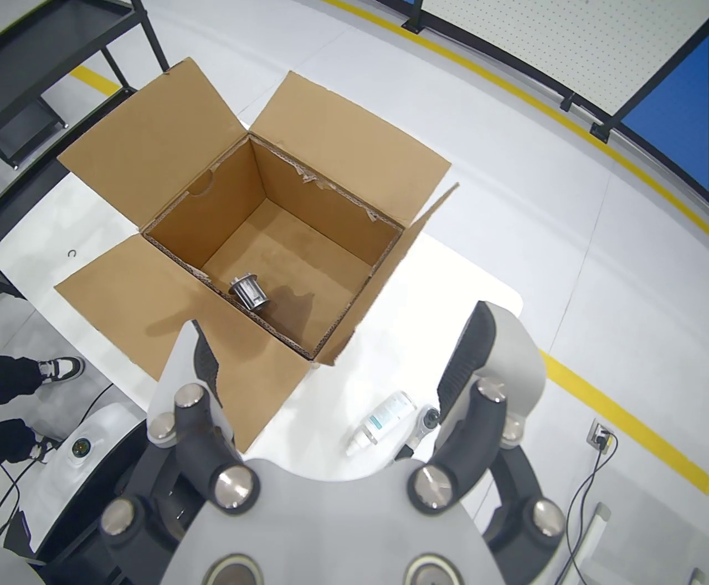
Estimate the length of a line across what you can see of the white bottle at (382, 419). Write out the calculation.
Actual size ~ 13.3 cm
Edge pixels: (345, 451), (409, 397)
Size in the image = sqrt((409 - 345)**2 + (451 - 397)**2) = 84 px
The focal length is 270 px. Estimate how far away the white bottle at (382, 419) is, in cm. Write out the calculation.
Distance = focal length * actual size / size in the image = 270 * 13.3 / 84 = 42.8 cm
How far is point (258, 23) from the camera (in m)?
1.71
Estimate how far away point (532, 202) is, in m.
1.47
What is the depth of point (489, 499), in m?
1.00
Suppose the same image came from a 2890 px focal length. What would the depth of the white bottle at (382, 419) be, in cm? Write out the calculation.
Distance = focal length * actual size / size in the image = 2890 * 13.3 / 84 = 457.6 cm
